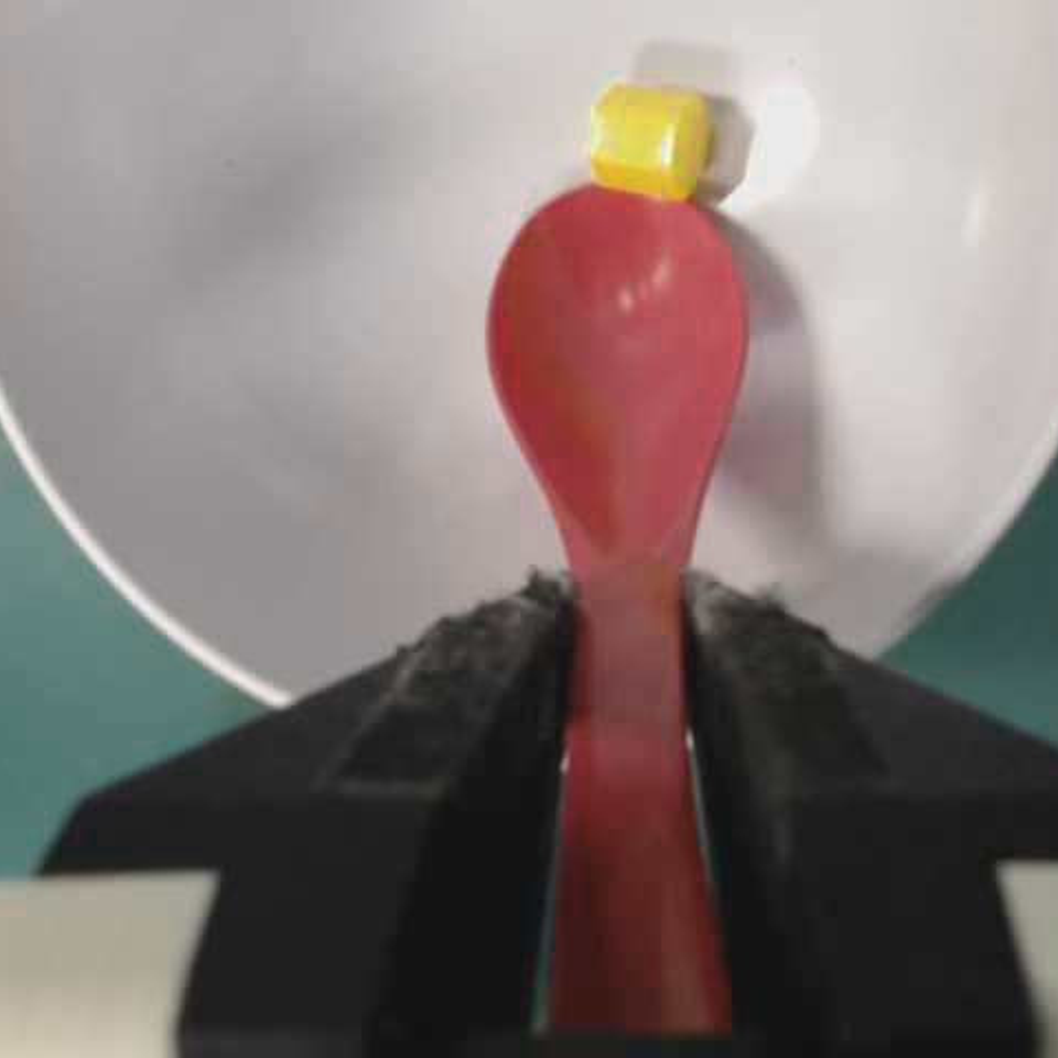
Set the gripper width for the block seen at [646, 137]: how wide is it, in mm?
About 19 mm
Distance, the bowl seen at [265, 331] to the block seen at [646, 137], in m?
About 0.064 m
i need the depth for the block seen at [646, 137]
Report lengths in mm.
About 201 mm
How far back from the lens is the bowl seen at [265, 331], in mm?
About 216 mm
